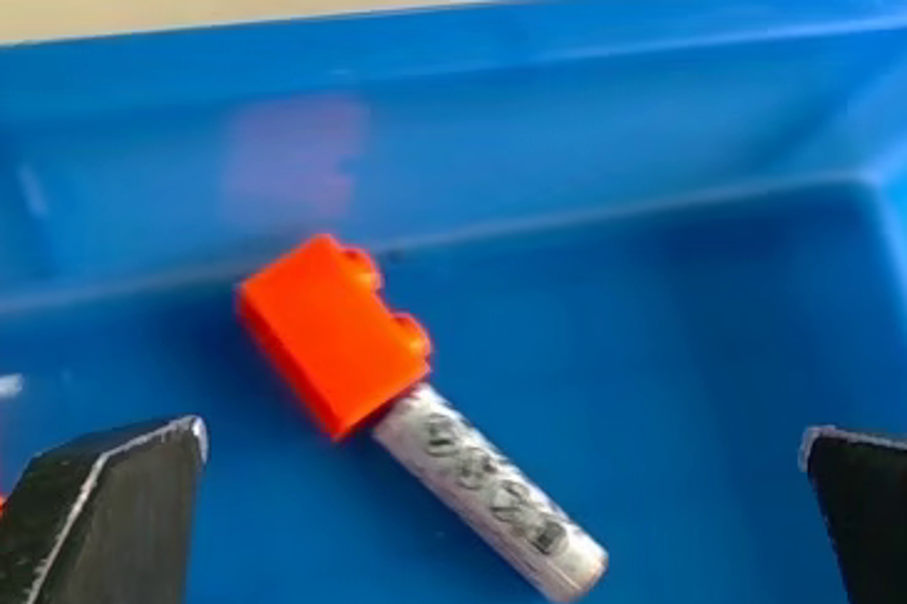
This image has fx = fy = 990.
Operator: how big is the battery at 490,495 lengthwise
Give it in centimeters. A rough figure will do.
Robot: approx. 5 cm
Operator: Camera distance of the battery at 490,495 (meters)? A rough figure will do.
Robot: approx. 0.17 m
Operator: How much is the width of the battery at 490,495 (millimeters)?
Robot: approx. 13 mm
